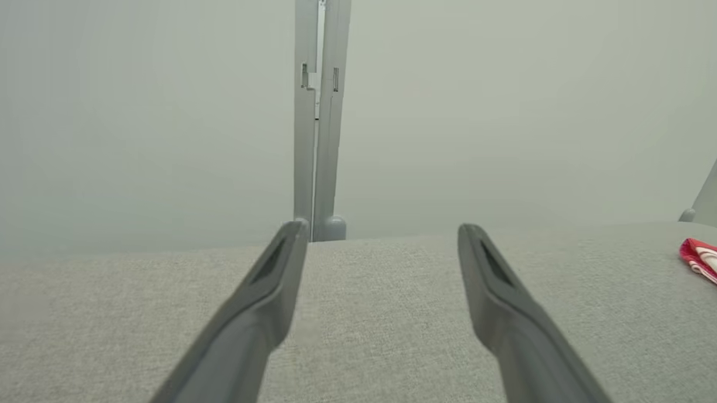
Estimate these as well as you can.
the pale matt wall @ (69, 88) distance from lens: 53.0 centimetres
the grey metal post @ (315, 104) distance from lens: 62.5 centimetres
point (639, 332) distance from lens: 29.4 centimetres
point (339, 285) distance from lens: 32.5 centimetres
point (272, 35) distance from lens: 56.6 centimetres
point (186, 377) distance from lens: 6.2 centimetres
